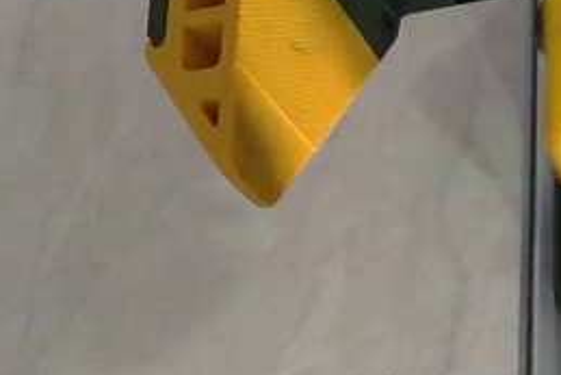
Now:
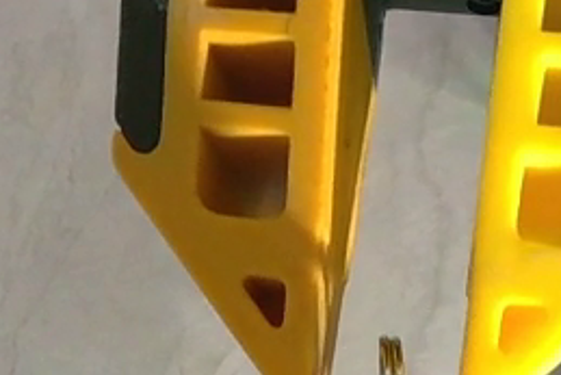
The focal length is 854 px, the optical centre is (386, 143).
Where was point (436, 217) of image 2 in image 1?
[453, 281]
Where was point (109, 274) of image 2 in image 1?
[131, 312]
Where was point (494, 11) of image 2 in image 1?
moved
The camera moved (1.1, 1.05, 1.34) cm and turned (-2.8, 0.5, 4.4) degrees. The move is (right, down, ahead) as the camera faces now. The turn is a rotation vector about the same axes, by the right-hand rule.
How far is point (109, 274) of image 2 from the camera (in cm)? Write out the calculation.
Match in image 1: (131, 312)
Lens distortion: small
Without the rotation = (131, 312) rotated by (2.8, -0.5, -4.4) degrees = (137, 289)
Parallax in x = 137 - 109 = 28 px
Pixels from centre = 137 - 386 = -249 px
Depth = (focal length * move right - pixels from centre * move ahead) / parallax = (854 * 1.1 - (-249) * 1.34) / 28 = (939.4 - (-333.66)) / 28 = 1273.06 / 28 = 45.5 cm
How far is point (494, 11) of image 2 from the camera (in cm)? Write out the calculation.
Match in image 1: it moved, so can't triangulate
Depth by eye ≈ 15.5 cm
